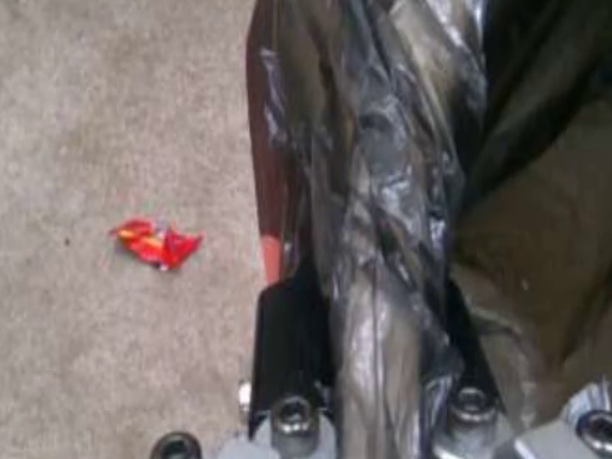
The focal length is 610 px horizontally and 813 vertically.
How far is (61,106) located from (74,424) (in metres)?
0.27

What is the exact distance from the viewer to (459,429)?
0.337 ft

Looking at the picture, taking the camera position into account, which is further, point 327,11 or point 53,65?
point 53,65

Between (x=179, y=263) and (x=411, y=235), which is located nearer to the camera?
(x=411, y=235)

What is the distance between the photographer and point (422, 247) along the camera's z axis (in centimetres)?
11.4

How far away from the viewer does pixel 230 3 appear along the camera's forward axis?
0.80 meters

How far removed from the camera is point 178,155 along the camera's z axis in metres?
0.62

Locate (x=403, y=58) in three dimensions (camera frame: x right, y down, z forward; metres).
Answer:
(0.019, -0.025, 0.124)

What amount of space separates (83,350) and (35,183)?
0.470ft

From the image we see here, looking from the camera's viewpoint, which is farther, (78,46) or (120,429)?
(78,46)

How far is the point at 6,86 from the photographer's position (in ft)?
1.98

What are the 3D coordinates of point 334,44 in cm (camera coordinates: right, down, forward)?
(0.6, -2.9, 13.2)

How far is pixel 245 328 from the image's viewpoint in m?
0.53

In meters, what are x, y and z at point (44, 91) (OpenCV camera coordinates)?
(-0.261, -0.102, 0.615)

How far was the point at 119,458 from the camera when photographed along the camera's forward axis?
17.38 inches

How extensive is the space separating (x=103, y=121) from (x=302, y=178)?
523mm

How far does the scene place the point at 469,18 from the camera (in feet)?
0.42

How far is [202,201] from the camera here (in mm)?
597

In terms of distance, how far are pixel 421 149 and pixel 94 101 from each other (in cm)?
56.9

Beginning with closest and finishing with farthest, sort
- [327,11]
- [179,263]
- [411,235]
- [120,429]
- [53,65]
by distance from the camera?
[411,235] → [327,11] → [120,429] → [179,263] → [53,65]

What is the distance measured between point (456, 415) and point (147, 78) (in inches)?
24.35

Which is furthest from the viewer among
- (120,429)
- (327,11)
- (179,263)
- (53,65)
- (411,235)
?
(53,65)
